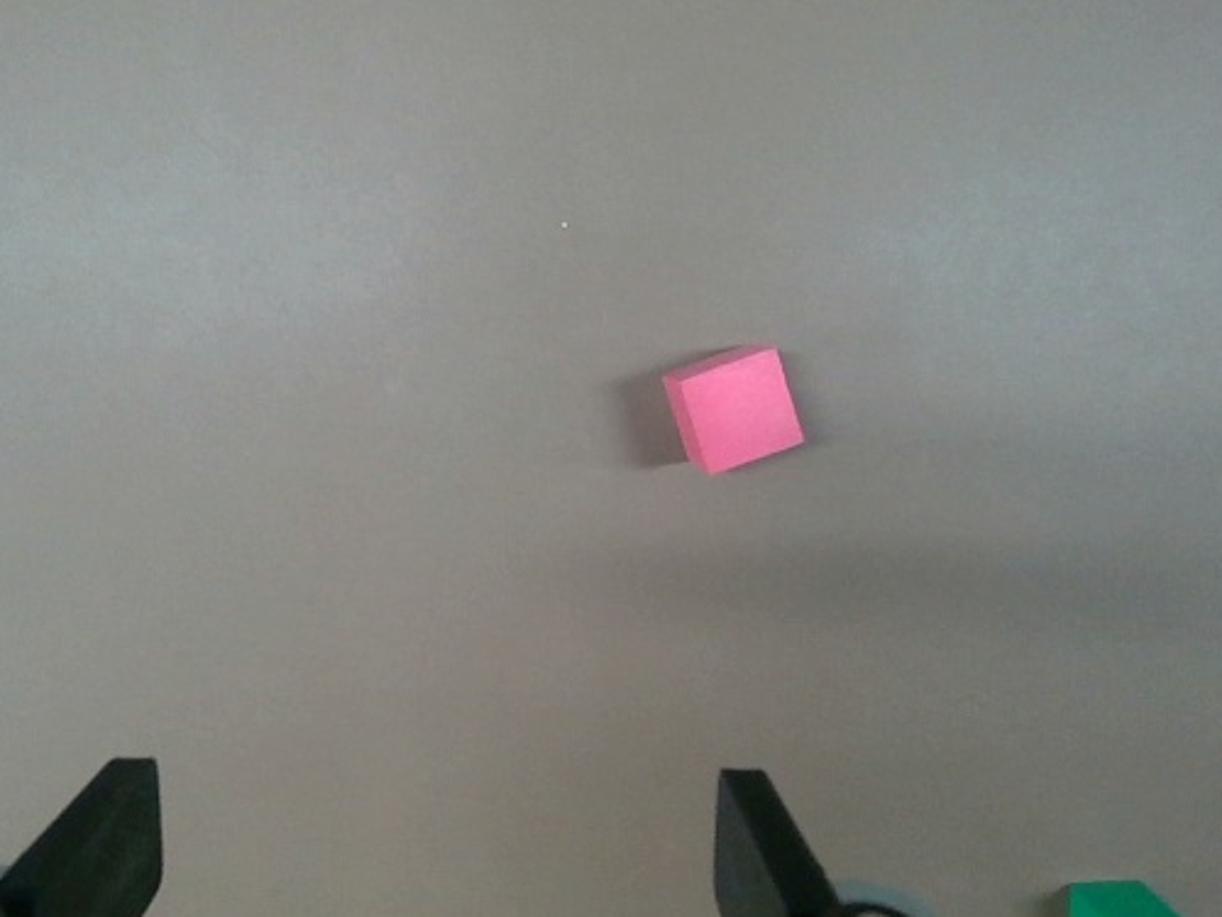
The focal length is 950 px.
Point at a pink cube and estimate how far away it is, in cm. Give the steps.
Location: (731, 404)
Endpoints: (678, 427), (787, 391)
Size in pixels = sqrt((787 - 678)**2 + (427 - 391)**2) = 115 px
Actual size ~ 6.6 cm
Distance from the camera = focal length * actual size / size in pixels = 950 * 6.6 / 115 = 54.5 cm
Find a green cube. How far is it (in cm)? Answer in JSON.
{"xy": [1118, 915], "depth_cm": 63.0}
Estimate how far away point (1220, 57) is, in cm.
57.7
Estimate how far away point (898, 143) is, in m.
0.586
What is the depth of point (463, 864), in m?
0.658
